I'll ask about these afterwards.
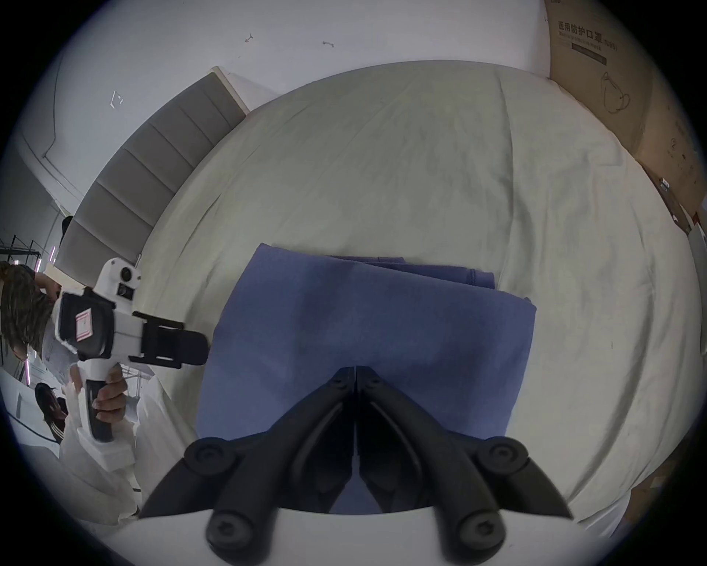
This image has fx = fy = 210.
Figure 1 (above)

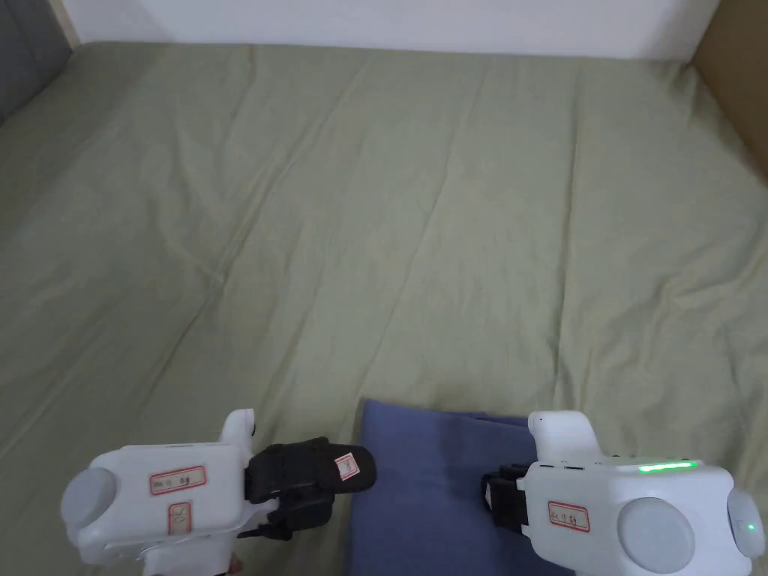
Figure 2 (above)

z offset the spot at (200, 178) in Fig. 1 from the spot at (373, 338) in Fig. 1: 38 cm
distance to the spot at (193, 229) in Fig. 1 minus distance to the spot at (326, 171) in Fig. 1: 8 cm
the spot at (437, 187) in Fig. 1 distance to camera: 18 cm
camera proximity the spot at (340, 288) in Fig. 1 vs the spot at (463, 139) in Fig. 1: The spot at (340, 288) in Fig. 1
